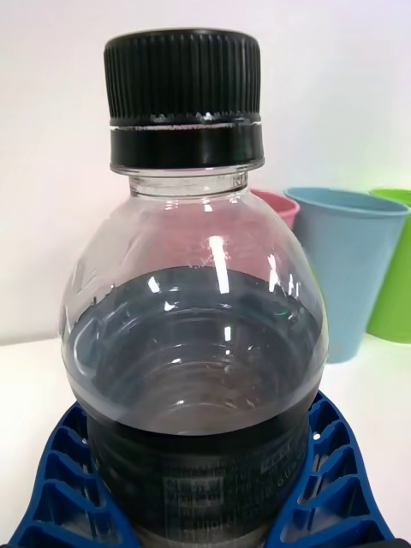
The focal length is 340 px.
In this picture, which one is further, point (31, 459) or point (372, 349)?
point (372, 349)

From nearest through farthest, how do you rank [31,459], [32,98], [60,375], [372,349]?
1. [31,459]
2. [32,98]
3. [60,375]
4. [372,349]

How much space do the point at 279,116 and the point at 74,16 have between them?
10.93 inches

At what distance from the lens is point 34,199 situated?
1.343 ft

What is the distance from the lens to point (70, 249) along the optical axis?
0.450 m

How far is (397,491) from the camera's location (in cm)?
30.8

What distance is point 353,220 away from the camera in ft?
1.291

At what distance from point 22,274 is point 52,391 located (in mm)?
158

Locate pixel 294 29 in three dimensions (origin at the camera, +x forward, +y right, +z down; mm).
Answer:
(435, 118, -322)

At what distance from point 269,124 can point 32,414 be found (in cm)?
47.3

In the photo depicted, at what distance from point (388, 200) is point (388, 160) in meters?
0.142

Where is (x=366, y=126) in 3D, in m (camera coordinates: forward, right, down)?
(0.532, 0.259, -0.239)

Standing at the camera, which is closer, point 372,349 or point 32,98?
point 32,98

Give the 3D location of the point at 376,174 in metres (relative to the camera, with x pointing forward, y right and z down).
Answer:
(0.579, 0.298, -0.176)

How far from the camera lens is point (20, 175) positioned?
393mm

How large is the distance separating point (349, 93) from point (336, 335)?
1.173 feet

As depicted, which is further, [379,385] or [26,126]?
[379,385]

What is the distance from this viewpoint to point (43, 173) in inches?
15.76

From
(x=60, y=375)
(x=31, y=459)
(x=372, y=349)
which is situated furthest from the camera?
(x=372, y=349)

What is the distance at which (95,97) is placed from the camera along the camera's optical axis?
1.269 feet

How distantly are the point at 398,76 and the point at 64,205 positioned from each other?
20.89 inches

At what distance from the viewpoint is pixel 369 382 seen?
17.83 inches

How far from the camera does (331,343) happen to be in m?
0.471
